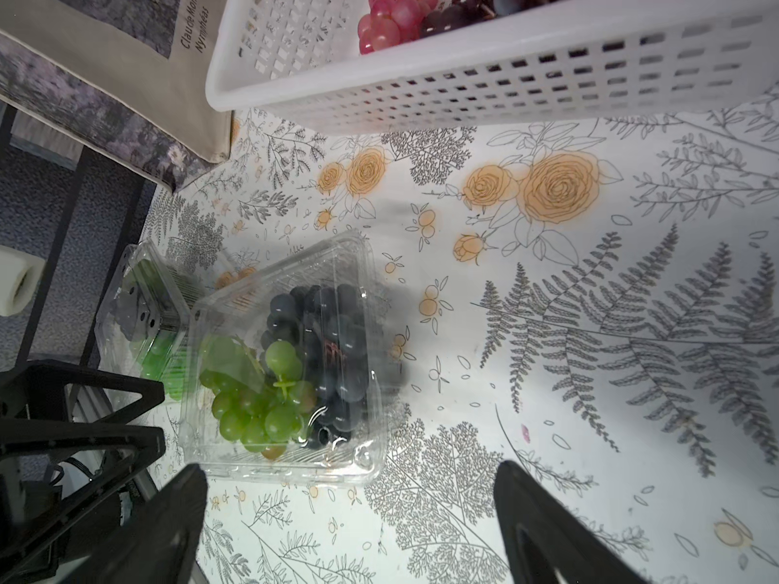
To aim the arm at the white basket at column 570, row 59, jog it 9 centimeters to the right and 11 centimeters up.
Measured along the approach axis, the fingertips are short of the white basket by 9 centimeters.
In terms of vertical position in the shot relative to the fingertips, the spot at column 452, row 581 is further down.
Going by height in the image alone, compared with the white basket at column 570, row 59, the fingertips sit lower.
